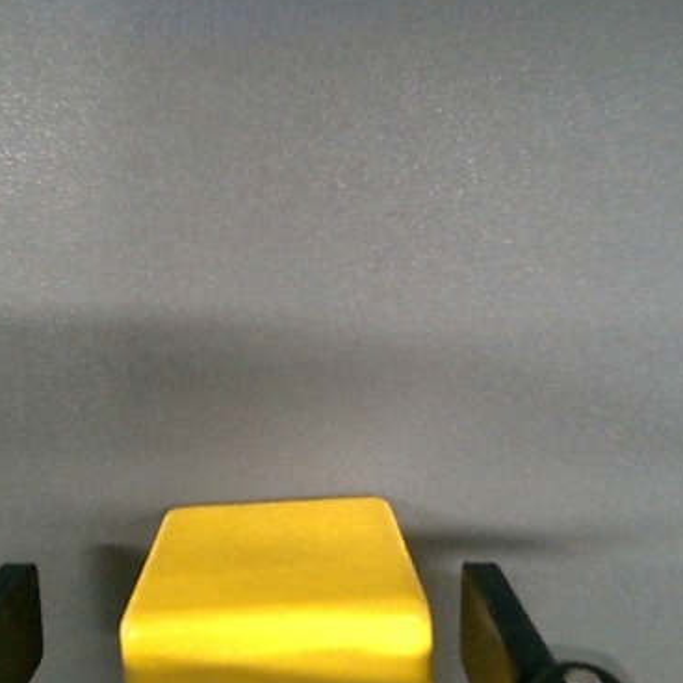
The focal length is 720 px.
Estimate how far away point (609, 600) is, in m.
0.168
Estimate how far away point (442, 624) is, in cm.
16.7
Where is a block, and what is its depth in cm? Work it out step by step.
Pixel: (275, 624)
Endpoints: (121, 641), (431, 636)
Size in the image = sqrt((431 - 121)^2 + (641 - 636)^2) = 310 px
Physical size: about 4.9 cm
Depth = focal length * physical size / size in the image = 720 * 4.9 / 310 = 11.4 cm
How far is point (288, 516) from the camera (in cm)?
15.2
